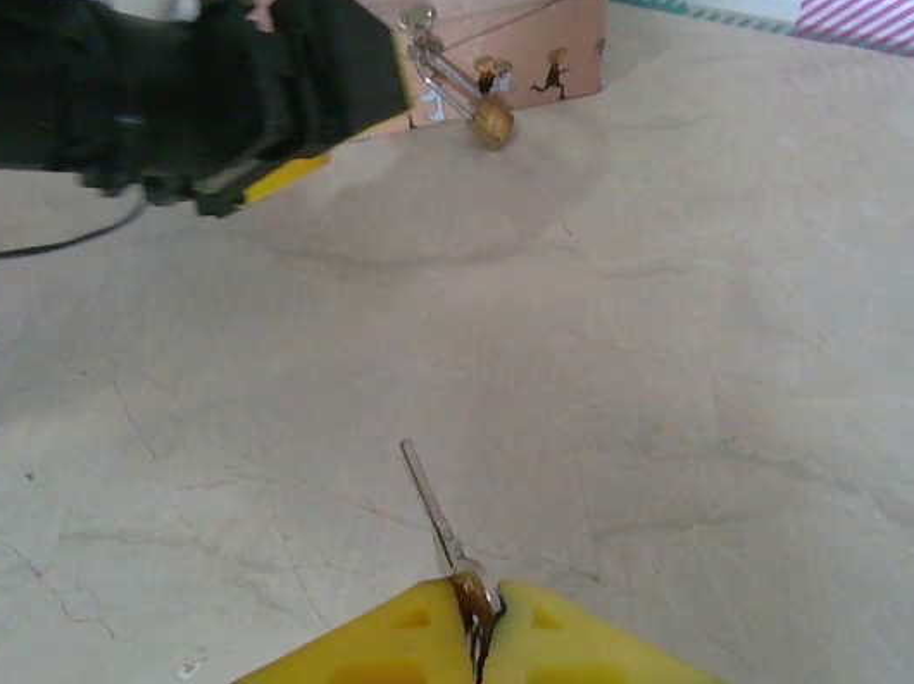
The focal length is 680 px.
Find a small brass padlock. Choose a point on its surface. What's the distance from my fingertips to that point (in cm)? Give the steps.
Where the fingertips would meet: pixel (475, 624), depth ≈ 9.3 cm
Small brass padlock: pixel (490, 118), depth ≈ 42.7 cm
Ahead = object depth − fingertip depth = 42.7 − 9.3 = 33.4 cm
Right of the fingertips ≈ 1.5 cm
Down from the fingertips ≈ -19.4 cm
Straight-line distance = √(ahead² + right² + down²) = √(33.4² + 1.5² + (-19.4)²) = 38.7 cm
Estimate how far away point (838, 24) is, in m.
0.488
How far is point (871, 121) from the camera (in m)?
0.414
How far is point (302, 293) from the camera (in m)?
0.378
